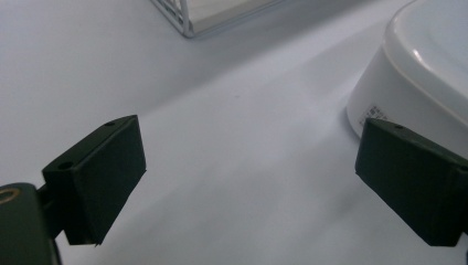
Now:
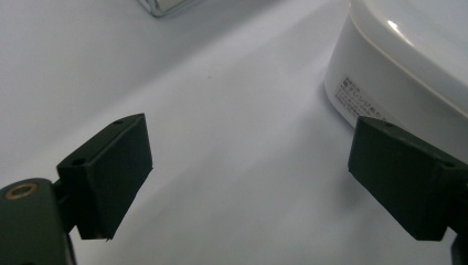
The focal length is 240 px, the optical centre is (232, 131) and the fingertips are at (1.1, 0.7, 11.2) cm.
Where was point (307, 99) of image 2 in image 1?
[328, 124]
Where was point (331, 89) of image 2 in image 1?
[355, 116]
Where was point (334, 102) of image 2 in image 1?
[357, 128]
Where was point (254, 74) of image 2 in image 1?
[279, 97]
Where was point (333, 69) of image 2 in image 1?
[358, 95]
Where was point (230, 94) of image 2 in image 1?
[255, 113]
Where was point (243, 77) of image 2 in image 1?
[269, 99]
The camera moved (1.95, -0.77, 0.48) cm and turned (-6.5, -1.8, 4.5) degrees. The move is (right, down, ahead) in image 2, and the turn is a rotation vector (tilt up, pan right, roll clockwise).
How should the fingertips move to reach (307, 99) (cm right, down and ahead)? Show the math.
Same point in image 1: (328, 124)
Lens distortion: small
With the camera's turn undone = (328, 124) rotated by (6.5, 1.8, -4.5) degrees = (336, 88)
Disparity in x = 336 − 307 = 29 px
Pixels from centre = 336 − 232 = 104 px
Depth = (focal length × move right − pixels from centre × move ahead) ÷ disparity = (240 × 1.95 − 104 × 0.48) ÷ 29 = (468 − 49.92) ÷ 29 = 418.08 ÷ 29 = 14.4 cm
Right of the camera = (x − centre x) × depth ÷ focal length = (307 − 232) × 14.4 ÷ 240 = 4.5 cm
Down from the camera = (y − centre y) × depth ÷ focal length = (99 − 131) × 14.4 ÷ 240 = -1.9 cm
Offset = (right, down, depth) − fingertips = (4.5, -1.9, 14.4) − (1.1, 0.7, 11.2) = (3.4, -2.6, 3.2) cm
Between the fingers? no
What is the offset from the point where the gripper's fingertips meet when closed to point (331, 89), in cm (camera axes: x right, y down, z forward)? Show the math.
Same point in image 1: (355, 116)
Lens distortion: small
With the camera's turn undone = (355, 116) rotated by (6.5, 1.8, -4.5) degrees = (364, 78)
Disparity in x = 364 − 331 = 33 px
Pixels from centre = 364 − 232 = 132 px
Depth = (focal length × move right − pixels from centre × move ahead) ÷ disparity = (240 × 1.95 − 132 × 0.48) ÷ 33 = (468 − 63.36) ÷ 33 = 404.64 ÷ 33 = 12.3 cm
Right of the camera = (x − centre x) × depth ÷ focal length = (331 − 232) × 12.3 ÷ 240 = 5.1 cm
Down from the camera = (y − centre y) × depth ÷ focal length = (89 − 131) × 12.3 ÷ 240 = -2.2 cm
Offset = (right, down, depth) − fingertips = (5.1, -2.2, 12.3) − (1.1, 0.7, 11.2) = (4.0, -2.9, 1.1) cm
Between the fingers? no
